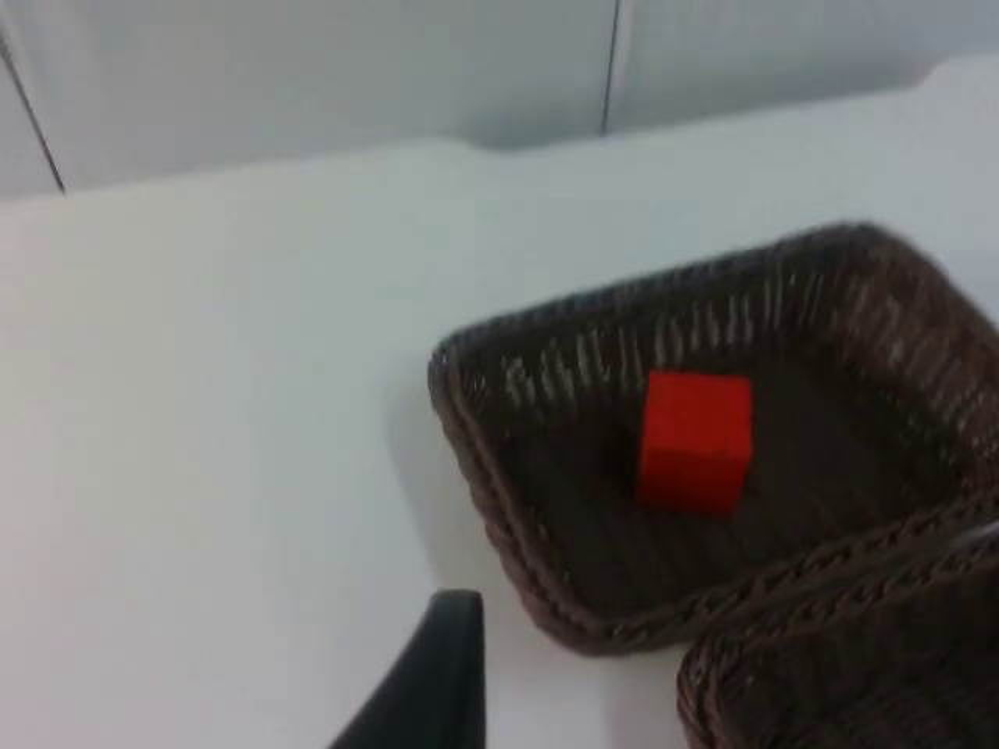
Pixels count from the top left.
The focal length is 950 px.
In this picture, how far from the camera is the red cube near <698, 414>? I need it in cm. About 46.3 cm.
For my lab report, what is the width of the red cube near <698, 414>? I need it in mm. Close to 51 mm.
